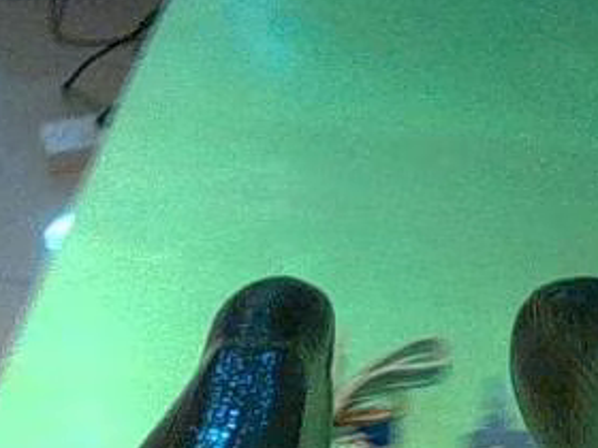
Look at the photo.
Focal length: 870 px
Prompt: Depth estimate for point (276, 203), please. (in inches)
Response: Depth: 16.2 in.

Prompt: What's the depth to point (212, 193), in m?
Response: Looks like 0.411 m.

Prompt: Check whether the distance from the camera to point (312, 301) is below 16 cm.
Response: Yes

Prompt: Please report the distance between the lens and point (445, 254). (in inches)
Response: It's roughly 15.7 in from the lens.

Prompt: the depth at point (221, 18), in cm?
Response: I'd estimate 53.4 cm.

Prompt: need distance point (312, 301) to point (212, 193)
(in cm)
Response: 32.2 cm

